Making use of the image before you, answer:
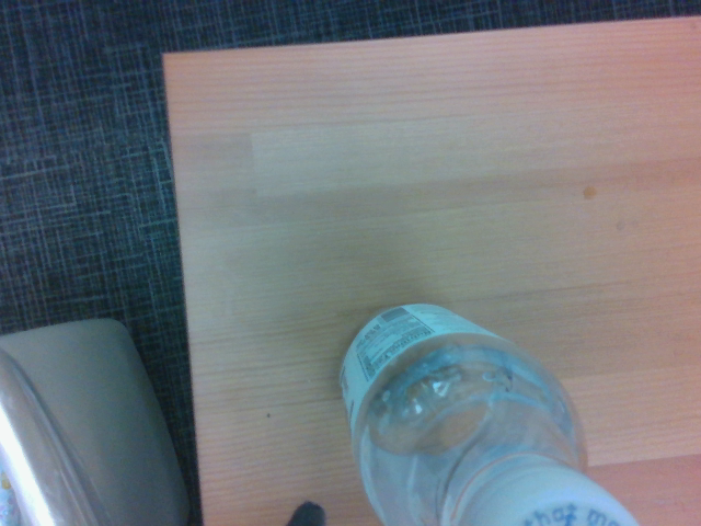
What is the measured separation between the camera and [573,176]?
32.6 centimetres

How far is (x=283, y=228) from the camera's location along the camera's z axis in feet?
1.042

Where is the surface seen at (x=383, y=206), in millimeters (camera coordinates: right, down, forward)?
(15, -24, 321)

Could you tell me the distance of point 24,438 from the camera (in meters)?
0.403

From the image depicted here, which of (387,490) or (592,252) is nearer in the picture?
(387,490)

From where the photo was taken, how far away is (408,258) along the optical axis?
32.2 centimetres

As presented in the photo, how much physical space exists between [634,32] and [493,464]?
0.267 metres

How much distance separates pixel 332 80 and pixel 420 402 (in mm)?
187

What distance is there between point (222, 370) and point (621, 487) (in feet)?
0.664

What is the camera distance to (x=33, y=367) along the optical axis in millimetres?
479

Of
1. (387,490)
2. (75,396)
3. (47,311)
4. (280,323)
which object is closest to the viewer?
(387,490)

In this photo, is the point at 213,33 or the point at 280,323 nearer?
the point at 280,323

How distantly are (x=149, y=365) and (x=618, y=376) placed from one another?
0.601m

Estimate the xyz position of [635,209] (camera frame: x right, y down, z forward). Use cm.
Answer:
(13.9, -2.3, 32.8)

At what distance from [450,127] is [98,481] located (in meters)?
0.382

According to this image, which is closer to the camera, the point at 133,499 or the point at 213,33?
the point at 133,499

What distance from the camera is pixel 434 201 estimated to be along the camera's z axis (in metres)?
0.322

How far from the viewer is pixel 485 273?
0.324 metres

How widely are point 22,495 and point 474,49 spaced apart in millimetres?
354

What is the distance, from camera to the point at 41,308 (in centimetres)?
77.6

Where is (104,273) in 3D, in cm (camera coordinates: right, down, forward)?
(-29.0, 2.0, 78.2)

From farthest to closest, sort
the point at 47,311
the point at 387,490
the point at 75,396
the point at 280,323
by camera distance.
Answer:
1. the point at 47,311
2. the point at 75,396
3. the point at 280,323
4. the point at 387,490

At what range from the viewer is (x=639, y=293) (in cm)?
32.8
